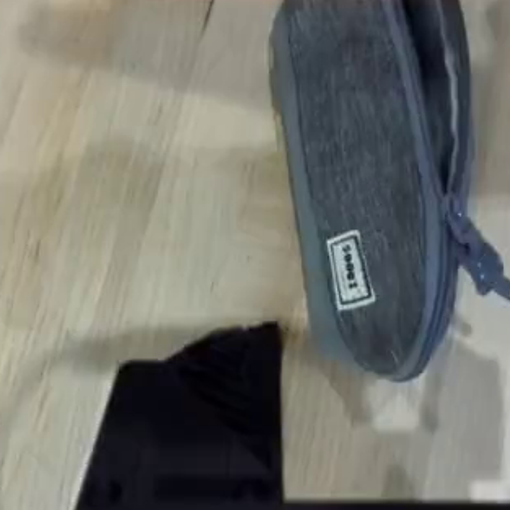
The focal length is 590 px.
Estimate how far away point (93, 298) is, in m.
0.327
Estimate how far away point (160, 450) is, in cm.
10.5
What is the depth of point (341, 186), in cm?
28.9
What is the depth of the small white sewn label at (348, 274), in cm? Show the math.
Real span ≈ 3.6 cm
Opposite edges: (339, 235), (357, 306)
Span in pixels = √((357 - 339)² + (306 - 235)²) = 73 px
Depth = focal length · real span / span in pixels = 590 · 3.6 / 73 = 29.1 cm
